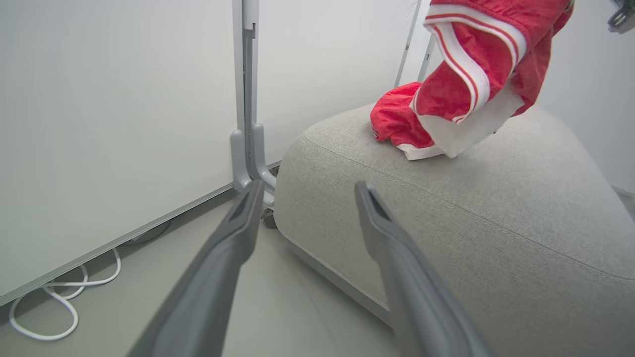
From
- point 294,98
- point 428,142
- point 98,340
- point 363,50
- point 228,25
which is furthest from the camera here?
point 363,50

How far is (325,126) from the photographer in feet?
1.553

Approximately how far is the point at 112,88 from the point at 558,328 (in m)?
0.709

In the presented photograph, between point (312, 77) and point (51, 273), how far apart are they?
80.7 cm

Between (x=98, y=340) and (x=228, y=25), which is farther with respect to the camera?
(x=228, y=25)

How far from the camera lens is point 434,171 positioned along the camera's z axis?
344mm

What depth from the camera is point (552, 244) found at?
260 millimetres

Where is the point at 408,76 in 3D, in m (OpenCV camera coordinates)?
(0.528, -0.546, 1.404)

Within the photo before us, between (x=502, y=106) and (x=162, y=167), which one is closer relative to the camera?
(x=502, y=106)

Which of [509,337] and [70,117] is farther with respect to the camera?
[70,117]

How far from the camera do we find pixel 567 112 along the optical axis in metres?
1.016

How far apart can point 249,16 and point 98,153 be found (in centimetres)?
42.7

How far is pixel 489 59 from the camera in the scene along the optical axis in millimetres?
229

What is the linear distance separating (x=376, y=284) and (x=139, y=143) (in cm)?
51.5

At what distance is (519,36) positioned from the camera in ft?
0.706

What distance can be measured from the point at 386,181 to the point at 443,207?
0.266 feet

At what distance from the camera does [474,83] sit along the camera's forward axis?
228 mm

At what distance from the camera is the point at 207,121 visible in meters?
0.578

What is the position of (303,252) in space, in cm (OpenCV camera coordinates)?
(-2.8, 17.2, 50.8)

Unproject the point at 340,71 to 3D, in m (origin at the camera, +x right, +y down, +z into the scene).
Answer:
(0.090, -0.384, 0.936)

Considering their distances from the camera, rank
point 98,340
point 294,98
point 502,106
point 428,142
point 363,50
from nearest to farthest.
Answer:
point 502,106
point 428,142
point 98,340
point 294,98
point 363,50

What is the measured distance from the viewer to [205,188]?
65.1cm

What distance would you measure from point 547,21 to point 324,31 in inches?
26.02
